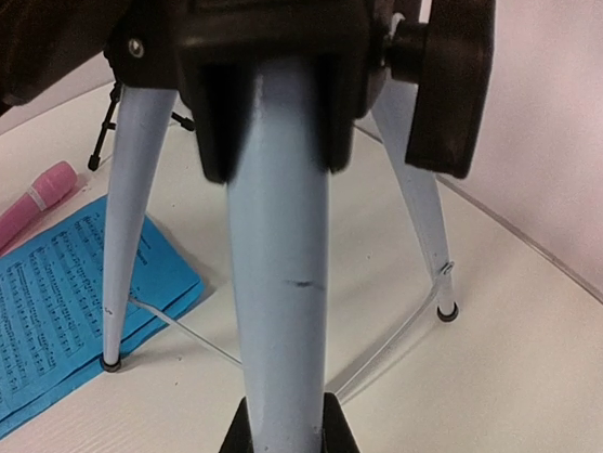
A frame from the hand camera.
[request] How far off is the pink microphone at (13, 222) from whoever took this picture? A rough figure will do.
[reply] Roughly 38 cm
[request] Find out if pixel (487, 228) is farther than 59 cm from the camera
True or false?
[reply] False
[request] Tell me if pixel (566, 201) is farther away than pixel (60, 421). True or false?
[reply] True
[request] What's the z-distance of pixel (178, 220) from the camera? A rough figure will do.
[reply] Roughly 41 cm
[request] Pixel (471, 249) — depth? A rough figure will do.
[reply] Roughly 38 cm
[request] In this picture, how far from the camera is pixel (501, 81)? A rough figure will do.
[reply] Roughly 34 cm
